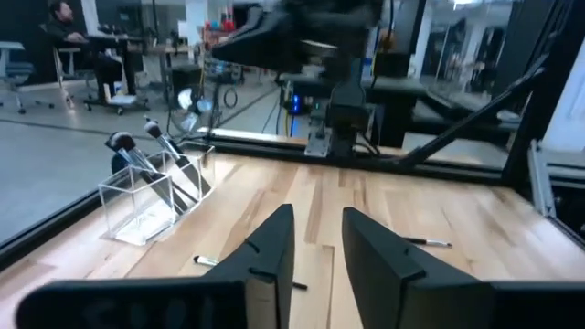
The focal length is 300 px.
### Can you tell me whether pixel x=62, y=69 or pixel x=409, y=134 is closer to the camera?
pixel x=409, y=134

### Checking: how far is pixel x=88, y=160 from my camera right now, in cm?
257

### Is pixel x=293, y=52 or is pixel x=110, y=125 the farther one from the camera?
pixel x=110, y=125

